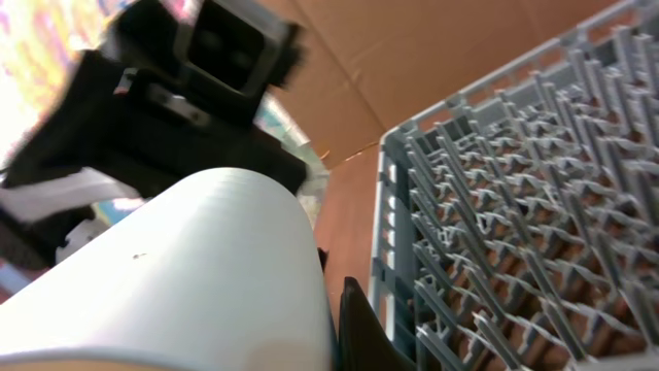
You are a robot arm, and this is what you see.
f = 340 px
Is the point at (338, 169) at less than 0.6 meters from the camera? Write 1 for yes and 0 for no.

0

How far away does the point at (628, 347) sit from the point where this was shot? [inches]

Its depth is about 10.8 inches.

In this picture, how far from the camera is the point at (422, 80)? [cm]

I'd say 78.5 centimeters.

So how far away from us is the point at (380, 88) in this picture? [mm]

I'd estimate 820 millimeters.

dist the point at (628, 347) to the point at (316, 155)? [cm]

Estimated: 80.0 centimeters.

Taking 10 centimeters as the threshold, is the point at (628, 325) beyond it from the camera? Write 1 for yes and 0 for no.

1

